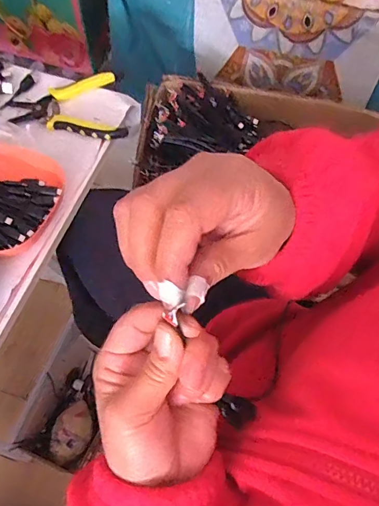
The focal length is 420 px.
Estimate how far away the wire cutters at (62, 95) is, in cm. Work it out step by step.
Endpoints: (3, 107), (116, 80)
Physical size ≈ 15.1 cm
Size in pixels = √((116 - 3)² + (107 - 80)²) = 116 px
Distance from the camera = focal length × physical size / size in pixels = 420 × 15.1 / 116 = 54.7 cm
